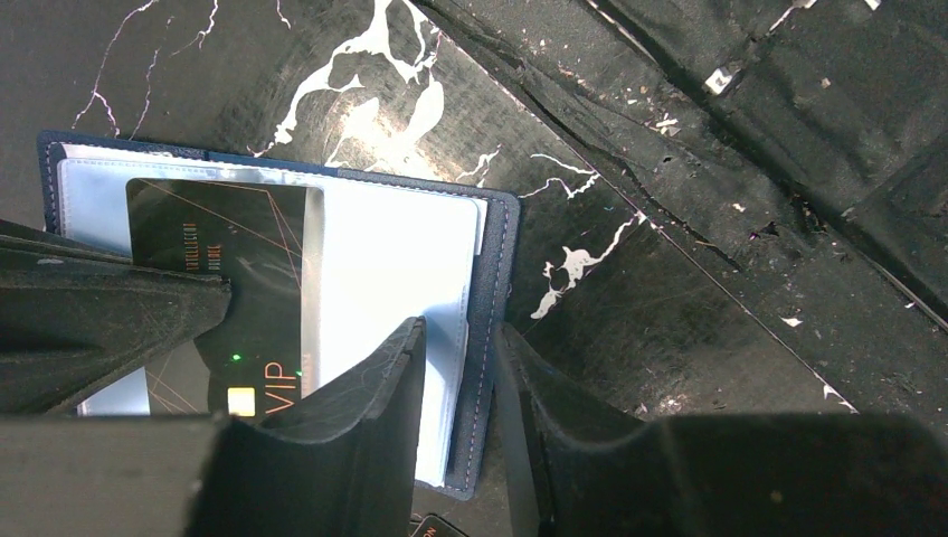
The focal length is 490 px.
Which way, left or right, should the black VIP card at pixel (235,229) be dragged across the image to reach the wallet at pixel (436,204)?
Right

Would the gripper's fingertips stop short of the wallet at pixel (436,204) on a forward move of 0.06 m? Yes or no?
No

